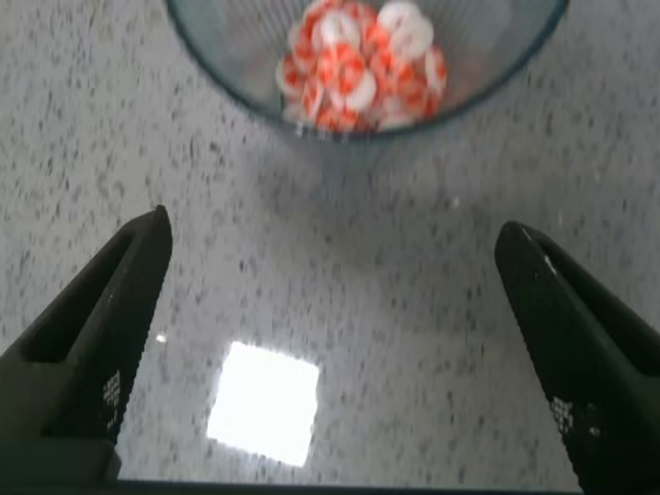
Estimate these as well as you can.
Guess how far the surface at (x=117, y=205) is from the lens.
Roughly 20.1 centimetres.
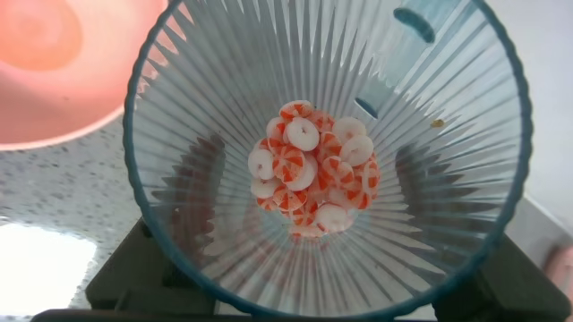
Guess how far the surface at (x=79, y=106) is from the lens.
Roughly 16.7 centimetres.
